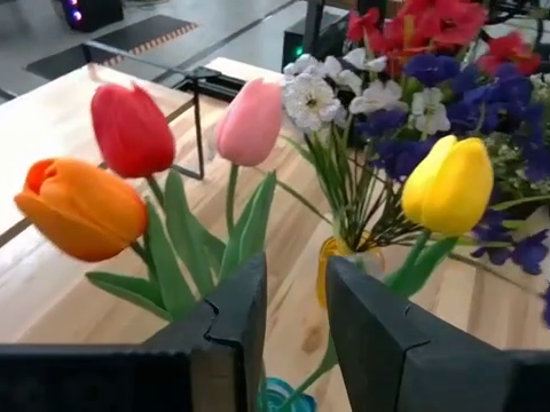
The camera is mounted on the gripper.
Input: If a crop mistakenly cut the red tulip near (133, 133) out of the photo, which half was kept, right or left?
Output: right
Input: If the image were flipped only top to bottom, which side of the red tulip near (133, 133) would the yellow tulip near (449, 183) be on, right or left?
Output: right
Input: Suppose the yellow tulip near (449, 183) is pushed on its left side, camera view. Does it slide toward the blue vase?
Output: no
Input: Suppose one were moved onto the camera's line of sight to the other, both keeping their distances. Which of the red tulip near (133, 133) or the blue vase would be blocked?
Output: the blue vase
